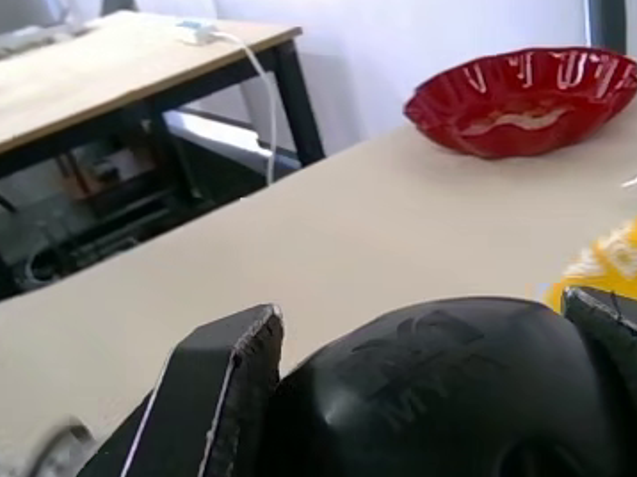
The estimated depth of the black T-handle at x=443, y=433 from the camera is 6.9 cm.
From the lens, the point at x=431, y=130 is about 70.1 cm away.
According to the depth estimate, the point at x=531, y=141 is 65.6 cm from the camera.
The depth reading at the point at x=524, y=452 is 6.8 cm.
